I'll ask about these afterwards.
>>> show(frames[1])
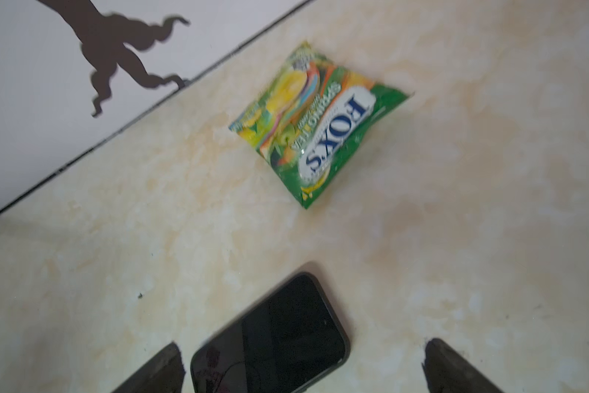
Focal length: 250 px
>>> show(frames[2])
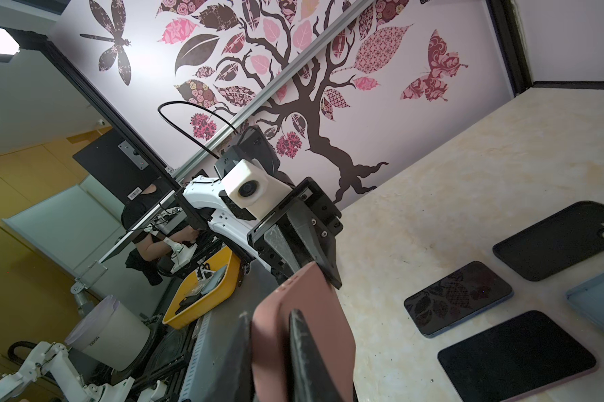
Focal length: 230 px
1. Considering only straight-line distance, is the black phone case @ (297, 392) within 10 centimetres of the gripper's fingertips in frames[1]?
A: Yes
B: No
B
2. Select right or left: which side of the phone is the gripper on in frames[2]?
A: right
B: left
B
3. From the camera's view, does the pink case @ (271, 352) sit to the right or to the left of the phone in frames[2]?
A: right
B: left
B
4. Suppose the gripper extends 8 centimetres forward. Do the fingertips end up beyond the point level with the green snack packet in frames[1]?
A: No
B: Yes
A
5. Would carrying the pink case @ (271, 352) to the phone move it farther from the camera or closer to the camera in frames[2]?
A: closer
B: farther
B
